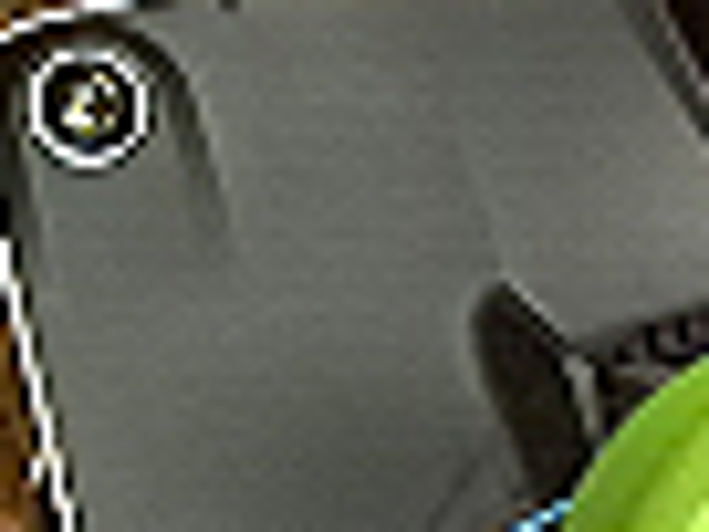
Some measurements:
Q1. Say how far pixel (495, 192) is from pixel (474, 432). (Unit: mm) Leave out the unit.
A1. 133

Q2. How far from the camera would you say pixel (119, 46) is in mm? Leave out the unit.
A2. 446

Q3. What's the distance from my viewpoint to pixel (474, 432) in mm? Leave out the unit.
A3. 433

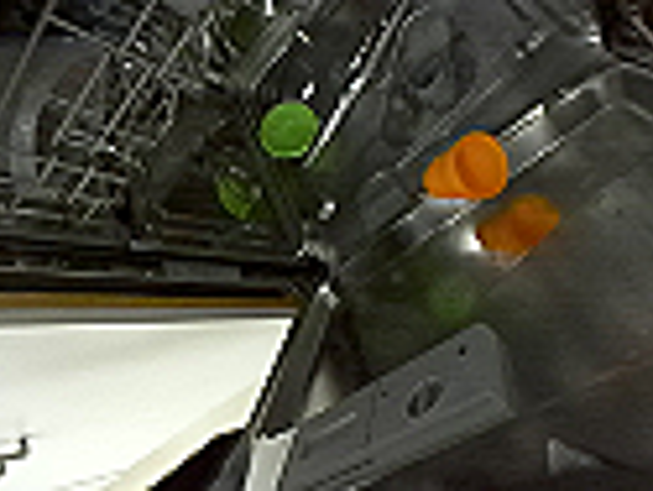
Q4. Say how far the orange bowl at (467, 164) is from the green bowl at (289, 127). (Unit: mm) Leave out the unit.
A4. 491

Q5. How far from the camera would you say pixel (394, 96) is in mm? Leave out the unit.
A5. 787

Q6. What's the distance from my viewpoint to the green bowl at (289, 127) in mm? Leave out the unit.
A6. 925

